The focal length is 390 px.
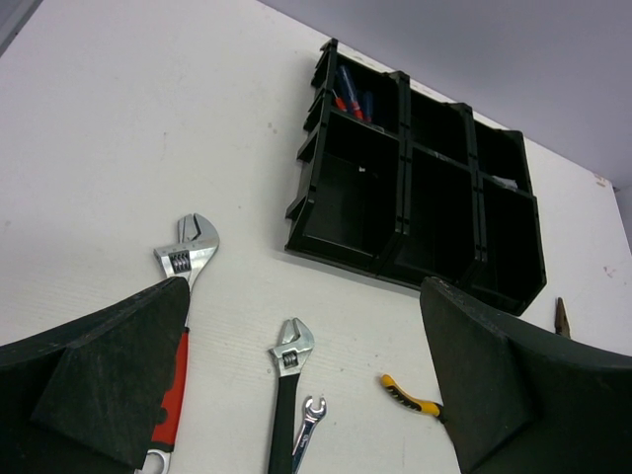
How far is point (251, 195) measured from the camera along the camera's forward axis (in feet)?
1.54

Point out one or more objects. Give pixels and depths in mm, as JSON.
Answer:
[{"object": "black wrench", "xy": [287, 396], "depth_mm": 391}, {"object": "small spanner", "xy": [308, 420], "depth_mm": 396}, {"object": "tray", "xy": [336, 252], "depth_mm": 451}]

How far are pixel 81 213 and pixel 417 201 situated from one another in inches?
17.10

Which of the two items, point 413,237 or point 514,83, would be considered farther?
point 514,83

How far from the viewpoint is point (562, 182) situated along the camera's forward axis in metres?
0.80

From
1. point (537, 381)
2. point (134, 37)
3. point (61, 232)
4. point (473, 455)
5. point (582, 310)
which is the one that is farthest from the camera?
point (582, 310)

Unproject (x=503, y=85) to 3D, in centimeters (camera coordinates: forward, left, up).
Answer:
(69.9, -33.8, 28.8)

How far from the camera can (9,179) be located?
36.4cm

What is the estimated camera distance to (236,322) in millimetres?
405

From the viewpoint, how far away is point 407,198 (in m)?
0.46

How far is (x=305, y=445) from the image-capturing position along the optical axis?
0.39m

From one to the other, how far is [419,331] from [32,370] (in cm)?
47.7

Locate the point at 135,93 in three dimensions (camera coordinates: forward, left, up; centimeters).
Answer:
(45.5, 21.8, 17.8)

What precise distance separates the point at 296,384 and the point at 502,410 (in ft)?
1.12

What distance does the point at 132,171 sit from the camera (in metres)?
0.42

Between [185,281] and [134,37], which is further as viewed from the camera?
[134,37]

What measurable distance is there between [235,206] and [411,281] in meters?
0.24

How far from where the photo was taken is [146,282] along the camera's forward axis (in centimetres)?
38.1
